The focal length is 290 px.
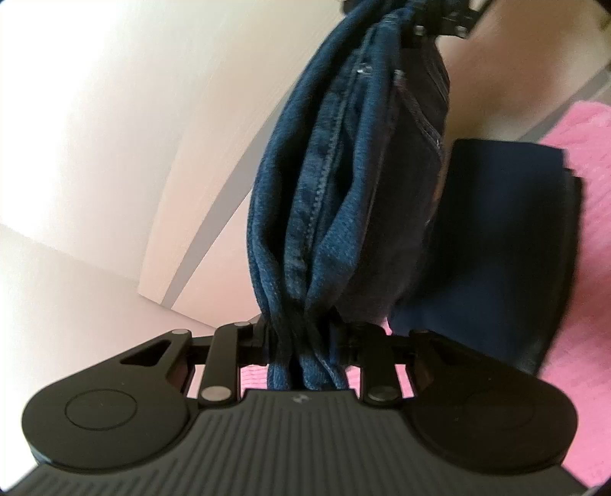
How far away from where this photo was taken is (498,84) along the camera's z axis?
0.891 ft

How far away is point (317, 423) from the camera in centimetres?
5.3

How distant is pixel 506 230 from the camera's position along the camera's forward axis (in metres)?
0.277

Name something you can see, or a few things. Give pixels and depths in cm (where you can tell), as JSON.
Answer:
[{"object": "folded dark navy garment", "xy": [496, 244], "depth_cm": 28.7}, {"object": "pink ribbed bedspread", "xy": [588, 213]}]

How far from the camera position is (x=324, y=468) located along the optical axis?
0.041m

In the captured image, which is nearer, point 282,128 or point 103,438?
point 103,438

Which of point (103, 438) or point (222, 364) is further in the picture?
point (222, 364)

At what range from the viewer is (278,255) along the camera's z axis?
0.107 metres

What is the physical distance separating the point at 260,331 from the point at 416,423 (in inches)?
2.91

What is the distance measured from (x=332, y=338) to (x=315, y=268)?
1.16 inches

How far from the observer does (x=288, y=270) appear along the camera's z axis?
0.105 meters

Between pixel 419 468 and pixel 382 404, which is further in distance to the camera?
pixel 382 404

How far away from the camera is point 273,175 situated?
0.327ft

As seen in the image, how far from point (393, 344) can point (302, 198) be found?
0.062 m

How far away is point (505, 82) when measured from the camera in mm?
265

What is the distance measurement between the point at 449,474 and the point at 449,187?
1.225 feet

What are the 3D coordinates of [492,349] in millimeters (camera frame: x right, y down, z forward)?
(227, 115, 274)

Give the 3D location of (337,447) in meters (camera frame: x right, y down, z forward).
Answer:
(0.006, 0.038, 0.046)
